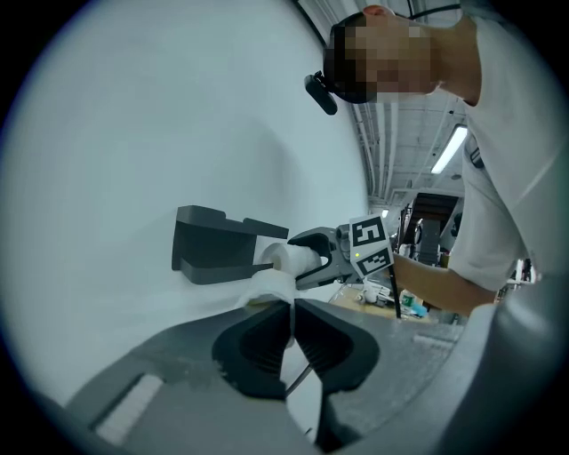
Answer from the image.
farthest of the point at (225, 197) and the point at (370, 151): the point at (370, 151)
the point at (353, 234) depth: 20.7 centimetres
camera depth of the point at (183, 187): 17.3 centimetres
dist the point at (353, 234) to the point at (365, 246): 3.1 centimetres
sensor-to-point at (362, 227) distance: 20.5 centimetres
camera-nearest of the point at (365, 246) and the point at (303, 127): the point at (365, 246)
